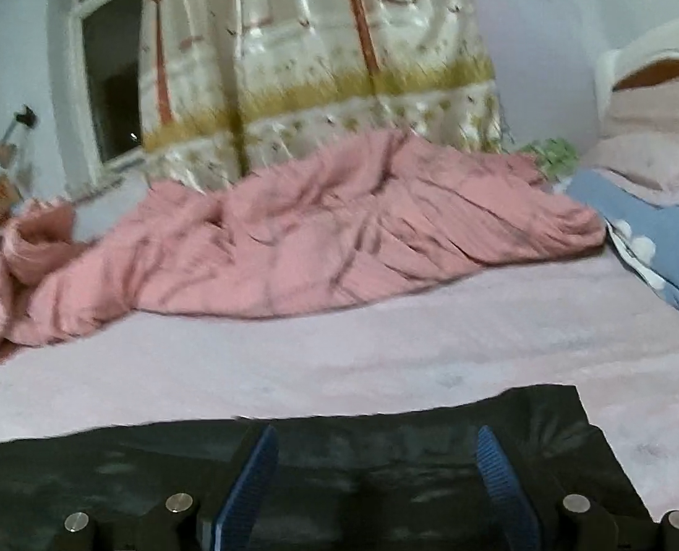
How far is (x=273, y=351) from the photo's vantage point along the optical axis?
45.2 cm

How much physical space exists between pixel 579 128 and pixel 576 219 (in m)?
0.90

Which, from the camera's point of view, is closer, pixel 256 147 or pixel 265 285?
pixel 265 285

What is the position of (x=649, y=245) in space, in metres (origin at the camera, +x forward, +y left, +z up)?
(0.400, -0.426, 0.060)

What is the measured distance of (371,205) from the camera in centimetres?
64.2

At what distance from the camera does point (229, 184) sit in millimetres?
1195

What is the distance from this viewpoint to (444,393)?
31.1cm

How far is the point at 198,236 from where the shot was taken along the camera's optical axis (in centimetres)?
68.5

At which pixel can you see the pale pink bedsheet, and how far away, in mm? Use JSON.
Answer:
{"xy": [441, 344], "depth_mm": 382}

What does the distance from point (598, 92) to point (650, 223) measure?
0.92 m

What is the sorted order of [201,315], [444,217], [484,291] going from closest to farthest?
[484,291] → [444,217] → [201,315]

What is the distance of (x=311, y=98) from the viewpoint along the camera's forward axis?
106.8cm

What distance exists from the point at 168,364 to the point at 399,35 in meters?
1.08

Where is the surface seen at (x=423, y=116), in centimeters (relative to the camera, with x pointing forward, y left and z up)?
(107.7, -24.5, 49.7)

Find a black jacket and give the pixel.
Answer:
(286,470)

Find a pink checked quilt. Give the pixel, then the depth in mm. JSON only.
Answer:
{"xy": [318, 233], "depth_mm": 574}

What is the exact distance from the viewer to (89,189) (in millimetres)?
1485

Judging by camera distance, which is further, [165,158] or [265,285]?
[165,158]

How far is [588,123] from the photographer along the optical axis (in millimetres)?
1053

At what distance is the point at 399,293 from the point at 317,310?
11.0 centimetres
